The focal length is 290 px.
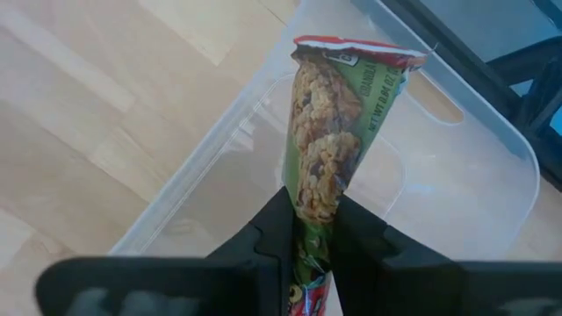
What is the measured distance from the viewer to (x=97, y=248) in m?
0.169

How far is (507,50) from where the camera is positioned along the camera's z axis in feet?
0.748

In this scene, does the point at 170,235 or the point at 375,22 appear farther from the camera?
the point at 375,22

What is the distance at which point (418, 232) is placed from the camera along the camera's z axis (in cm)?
20.9

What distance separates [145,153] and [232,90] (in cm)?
6.8

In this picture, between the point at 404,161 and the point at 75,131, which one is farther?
the point at 404,161

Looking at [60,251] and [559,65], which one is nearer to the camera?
[60,251]

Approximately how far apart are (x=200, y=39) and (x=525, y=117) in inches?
9.24

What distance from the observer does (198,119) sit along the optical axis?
18.3cm

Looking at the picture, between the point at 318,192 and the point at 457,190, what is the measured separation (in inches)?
7.07

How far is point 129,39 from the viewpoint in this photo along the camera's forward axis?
0.177 m

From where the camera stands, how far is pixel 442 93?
21.7cm

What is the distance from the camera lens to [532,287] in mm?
35

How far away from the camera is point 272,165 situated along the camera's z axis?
191 mm

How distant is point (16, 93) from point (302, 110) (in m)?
0.177

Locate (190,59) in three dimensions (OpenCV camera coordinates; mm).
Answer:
(-57, -63, 184)

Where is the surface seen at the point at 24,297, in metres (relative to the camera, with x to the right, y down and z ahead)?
(-0.145, 0.080, 0.161)

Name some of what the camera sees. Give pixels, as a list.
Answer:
- clear bin [474,176]
